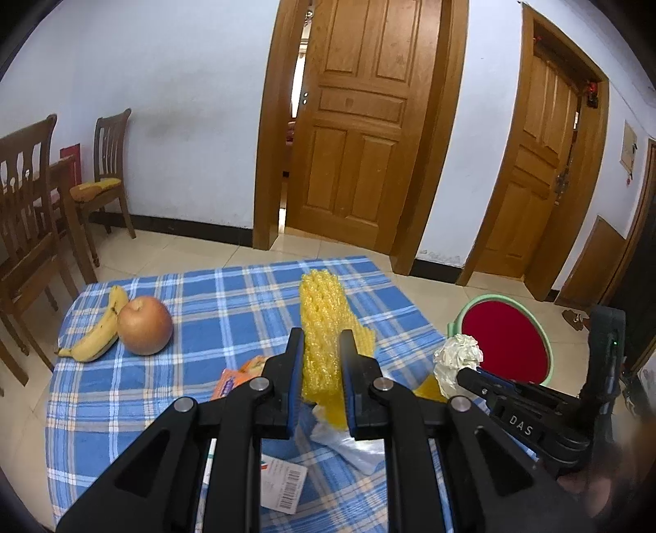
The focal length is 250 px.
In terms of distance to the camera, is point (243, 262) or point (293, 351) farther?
point (243, 262)

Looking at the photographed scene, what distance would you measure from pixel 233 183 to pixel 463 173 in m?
1.291

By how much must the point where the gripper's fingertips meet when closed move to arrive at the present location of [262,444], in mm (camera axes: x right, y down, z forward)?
(-59, 130, 63)

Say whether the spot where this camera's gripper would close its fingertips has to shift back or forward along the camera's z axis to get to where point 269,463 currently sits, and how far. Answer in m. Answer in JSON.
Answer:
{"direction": "forward", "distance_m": 0.034}

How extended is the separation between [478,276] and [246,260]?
1651 millimetres

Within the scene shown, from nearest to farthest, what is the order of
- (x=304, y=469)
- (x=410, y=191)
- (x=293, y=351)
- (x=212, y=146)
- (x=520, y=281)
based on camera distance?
(x=293, y=351) < (x=304, y=469) < (x=212, y=146) < (x=410, y=191) < (x=520, y=281)

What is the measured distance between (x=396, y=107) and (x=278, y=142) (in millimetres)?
717

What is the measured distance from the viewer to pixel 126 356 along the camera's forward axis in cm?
22.8

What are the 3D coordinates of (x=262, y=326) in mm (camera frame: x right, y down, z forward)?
(-83, 74, 322)

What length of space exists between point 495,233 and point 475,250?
0.397 metres

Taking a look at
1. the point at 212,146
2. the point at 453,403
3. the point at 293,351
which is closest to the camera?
the point at 453,403

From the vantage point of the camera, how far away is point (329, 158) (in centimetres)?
150.0

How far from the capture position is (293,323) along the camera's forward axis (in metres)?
0.338

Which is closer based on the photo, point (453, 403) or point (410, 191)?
point (453, 403)

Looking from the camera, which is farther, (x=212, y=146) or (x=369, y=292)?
(x=212, y=146)

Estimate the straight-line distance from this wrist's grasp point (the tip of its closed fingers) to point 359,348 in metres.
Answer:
0.033

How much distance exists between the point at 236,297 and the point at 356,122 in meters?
1.390

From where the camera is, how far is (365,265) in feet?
1.627

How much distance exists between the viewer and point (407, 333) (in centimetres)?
34.9

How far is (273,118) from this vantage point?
3.615ft

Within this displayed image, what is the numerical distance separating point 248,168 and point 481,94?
4.403 ft

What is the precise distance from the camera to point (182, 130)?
113.5cm

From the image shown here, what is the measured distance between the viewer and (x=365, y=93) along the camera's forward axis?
3.987ft

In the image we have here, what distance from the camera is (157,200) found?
4.581ft

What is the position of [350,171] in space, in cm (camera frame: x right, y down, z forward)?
(16.2, -63.3, 150.6)

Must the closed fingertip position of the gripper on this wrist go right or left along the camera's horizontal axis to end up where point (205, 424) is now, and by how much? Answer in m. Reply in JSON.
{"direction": "left", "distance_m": 0.037}

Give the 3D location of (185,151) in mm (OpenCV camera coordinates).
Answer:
(-828, -711, 1212)
